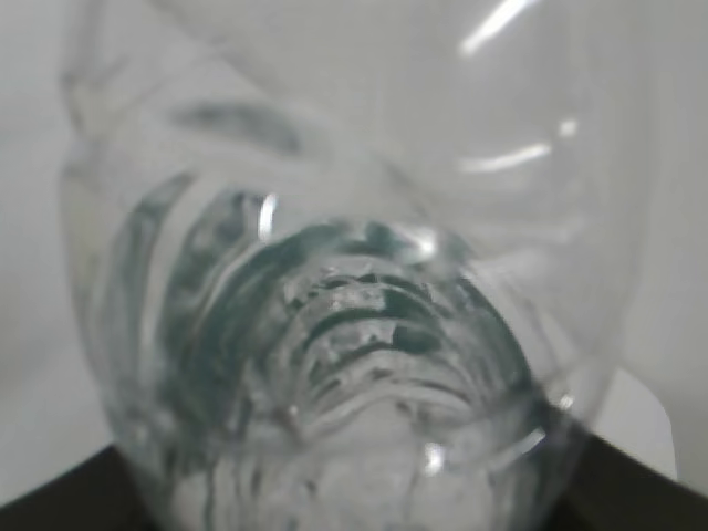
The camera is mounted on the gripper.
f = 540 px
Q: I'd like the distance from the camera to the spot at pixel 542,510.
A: 2.8 inches.
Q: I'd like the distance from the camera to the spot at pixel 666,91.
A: 13.9 inches.
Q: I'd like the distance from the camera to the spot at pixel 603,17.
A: 13.3 inches.
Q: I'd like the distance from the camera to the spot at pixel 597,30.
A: 13.5 inches.
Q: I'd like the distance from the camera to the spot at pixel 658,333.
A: 17.6 inches.
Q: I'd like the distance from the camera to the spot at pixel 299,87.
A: 13.9 inches.
